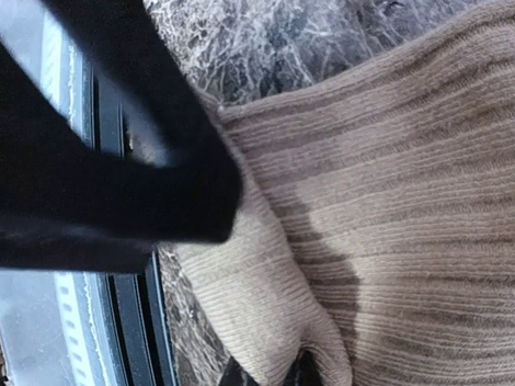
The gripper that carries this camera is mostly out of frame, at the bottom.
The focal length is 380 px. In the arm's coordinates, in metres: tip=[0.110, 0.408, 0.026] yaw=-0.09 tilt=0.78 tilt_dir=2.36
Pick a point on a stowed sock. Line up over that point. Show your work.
Stowed sock: pixel (430, 239)
Going straight down, the gripper lands at: (272, 374)
Gap right in the picture ~ 0.029 m
Gap up in the picture ~ 0.032 m
Picture right, in the arm's axes = (cos(yaw), sin(yaw)) = (cos(-0.09), sin(-0.09)) = (0.996, -0.090)
Picture up, in the arm's axes = (-sin(yaw), cos(yaw)) = (0.090, 0.996)
Move = gap right * picture right + gap up * picture up = 0.029 * (0.996, -0.090) + 0.032 * (0.090, 0.996) = (0.032, 0.029) m
New position = tip + move = (0.110, 0.408) + (0.032, 0.029) = (0.142, 0.437) m
Distance to move = sqrt(0.032**2 + 0.029**2) = 0.043 m
Lined up before moving (within 0.02 m)? 0.043 >= 0.02, so no
